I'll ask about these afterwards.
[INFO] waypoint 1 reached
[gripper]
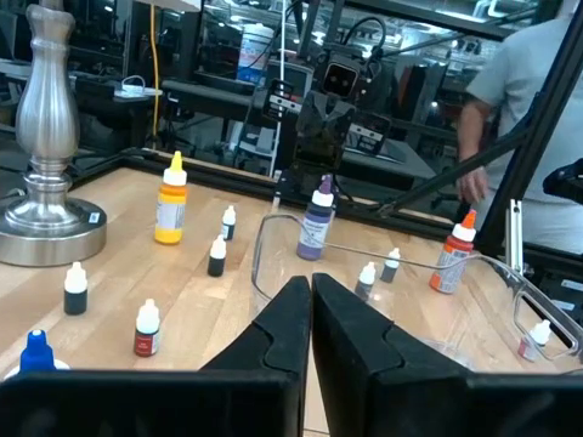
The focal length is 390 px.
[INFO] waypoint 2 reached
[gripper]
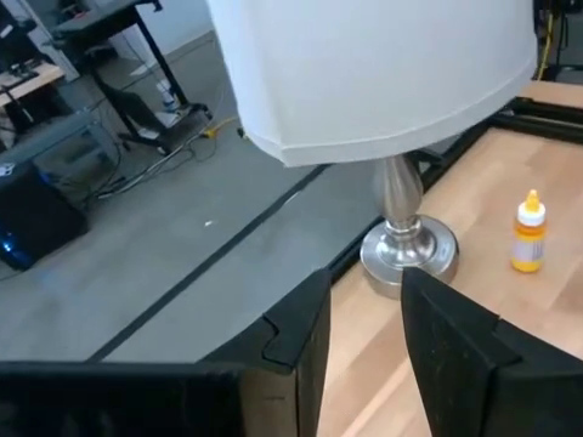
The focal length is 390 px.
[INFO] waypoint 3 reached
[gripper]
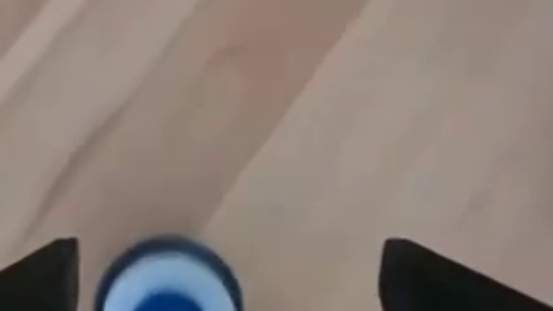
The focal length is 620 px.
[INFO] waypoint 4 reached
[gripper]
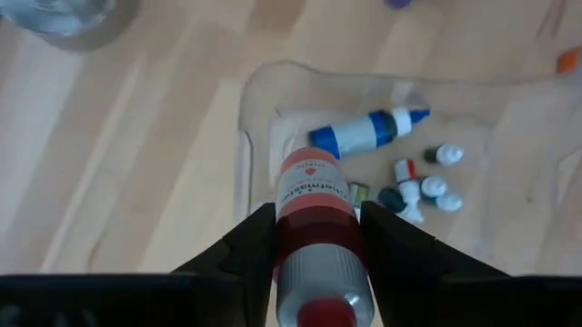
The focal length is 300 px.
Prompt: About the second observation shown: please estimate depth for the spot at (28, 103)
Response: That's 2642 mm.

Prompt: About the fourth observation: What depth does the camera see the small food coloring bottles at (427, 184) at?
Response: Maybe 273 mm.

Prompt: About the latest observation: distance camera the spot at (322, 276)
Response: The camera is 76 mm from the spot at (322, 276).

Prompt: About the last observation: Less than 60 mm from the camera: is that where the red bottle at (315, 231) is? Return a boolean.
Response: False

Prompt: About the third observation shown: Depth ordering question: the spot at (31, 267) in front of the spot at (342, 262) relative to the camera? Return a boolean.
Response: True

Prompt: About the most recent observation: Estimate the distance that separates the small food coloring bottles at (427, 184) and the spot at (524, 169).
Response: Approximately 120 mm.

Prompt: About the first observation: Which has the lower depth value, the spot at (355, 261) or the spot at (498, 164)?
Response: Closer: the spot at (355, 261)

